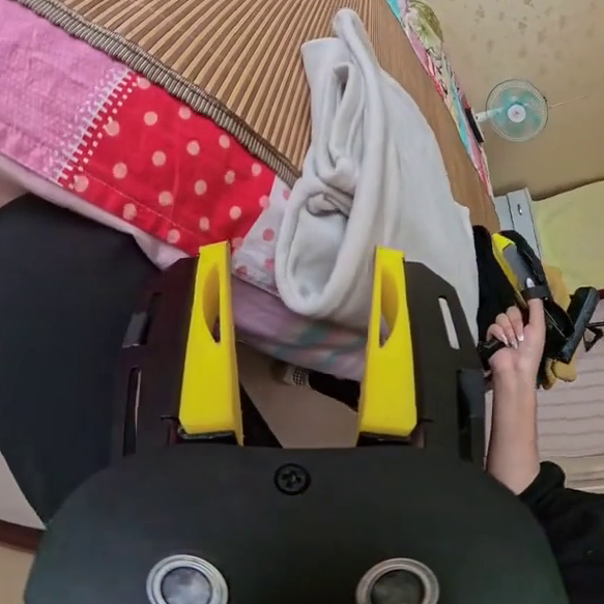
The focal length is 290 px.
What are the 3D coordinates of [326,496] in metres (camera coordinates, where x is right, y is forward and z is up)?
(0.005, 0.050, -0.038)

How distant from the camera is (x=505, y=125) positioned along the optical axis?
1.264 metres

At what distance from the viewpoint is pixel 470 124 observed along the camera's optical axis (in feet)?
4.386

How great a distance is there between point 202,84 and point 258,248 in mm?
121

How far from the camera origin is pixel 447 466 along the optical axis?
5.3cm

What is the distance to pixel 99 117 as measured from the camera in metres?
0.114

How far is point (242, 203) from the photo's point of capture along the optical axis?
0.187 meters

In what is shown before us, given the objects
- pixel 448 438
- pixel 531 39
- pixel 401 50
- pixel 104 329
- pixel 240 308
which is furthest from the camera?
pixel 531 39

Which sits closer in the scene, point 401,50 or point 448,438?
point 448,438

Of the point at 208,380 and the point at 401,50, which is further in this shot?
the point at 401,50

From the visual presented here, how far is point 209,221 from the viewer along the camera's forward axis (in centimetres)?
17.7

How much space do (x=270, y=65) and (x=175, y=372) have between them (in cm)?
24.7

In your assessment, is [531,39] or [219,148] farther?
[531,39]

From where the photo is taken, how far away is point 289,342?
275 mm

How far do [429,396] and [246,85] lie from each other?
22.2 cm

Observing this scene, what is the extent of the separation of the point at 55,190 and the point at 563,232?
289.4 cm

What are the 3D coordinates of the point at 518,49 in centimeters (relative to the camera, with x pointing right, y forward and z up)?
(128.1, 97.0, 139.5)

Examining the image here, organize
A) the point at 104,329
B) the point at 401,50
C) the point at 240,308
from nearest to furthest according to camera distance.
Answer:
1. the point at 104,329
2. the point at 240,308
3. the point at 401,50

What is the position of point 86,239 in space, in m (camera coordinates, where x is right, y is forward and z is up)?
(-0.118, 0.132, 0.029)

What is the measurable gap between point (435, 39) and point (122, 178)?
5.122ft

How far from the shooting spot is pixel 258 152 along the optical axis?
0.183 m

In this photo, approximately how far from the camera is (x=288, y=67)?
0.211 metres
